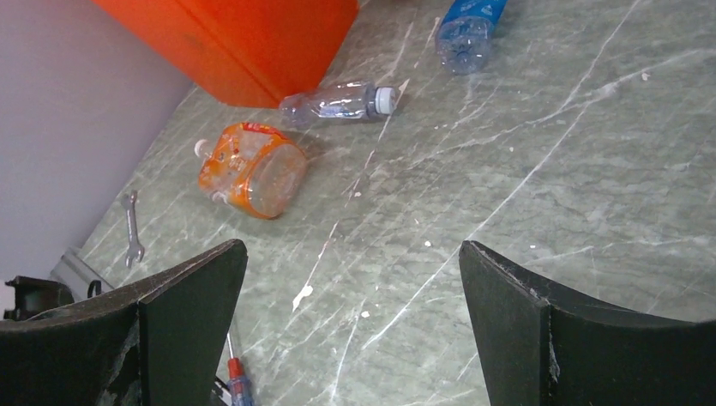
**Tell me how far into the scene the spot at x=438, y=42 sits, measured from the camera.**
0.445 metres

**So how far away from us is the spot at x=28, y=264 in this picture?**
0.653 metres

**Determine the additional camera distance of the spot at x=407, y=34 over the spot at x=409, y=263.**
0.160 metres

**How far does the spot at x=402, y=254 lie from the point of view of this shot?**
0.385 metres

